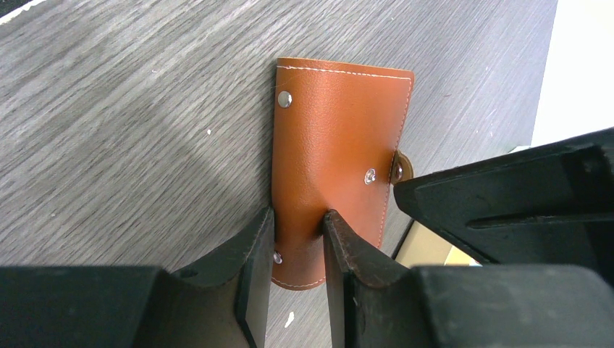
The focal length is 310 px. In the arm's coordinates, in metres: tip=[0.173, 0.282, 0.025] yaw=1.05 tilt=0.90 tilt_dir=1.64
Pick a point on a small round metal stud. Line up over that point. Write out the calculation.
Small round metal stud: pixel (284, 98)
Going straight down, the gripper lands at: (296, 215)
Error right in the picture ≈ -0.005 m
Error up in the picture ≈ 0.056 m
Picture right, in the arm's axes = (cos(yaw), sin(yaw)) = (cos(1.05), sin(1.05)) = (0.498, 0.867)
Picture up, in the arm's axes = (-sin(yaw), cos(yaw)) = (-0.867, 0.498)
Move = error right * picture right + error up * picture up = -0.005 * (0.498, 0.867) + 0.056 * (-0.867, 0.498) = (-0.051, 0.024) m
Target = tip + move = (0.173, 0.282) + (-0.051, 0.024) = (0.122, 0.306) m
Distance to move = sqrt((-0.051)^2 + 0.024^2) = 0.056 m
Already lined up (within 0.02 m)? 0.056 >= 0.02, so no
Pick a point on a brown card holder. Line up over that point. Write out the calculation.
Brown card holder: pixel (342, 103)
Going straight down, the gripper lands at: (296, 215)
Error right in the picture ≈ 0.010 m
Error up in the picture ≈ 0.054 m
Picture right, in the arm's axes = (cos(yaw), sin(yaw)) = (cos(1.05), sin(1.05)) = (0.498, 0.867)
Picture up, in the arm's axes = (-sin(yaw), cos(yaw)) = (-0.867, 0.498)
Move = error right * picture right + error up * picture up = 0.010 * (0.498, 0.867) + 0.054 * (-0.867, 0.498) = (-0.042, 0.036) m
Target = tip + move = (0.173, 0.282) + (-0.042, 0.036) = (0.131, 0.318) m
Distance to move = sqrt((-0.042)^2 + 0.036^2) = 0.055 m
Already lined up (within 0.02 m)? 0.055 >= 0.02, so no
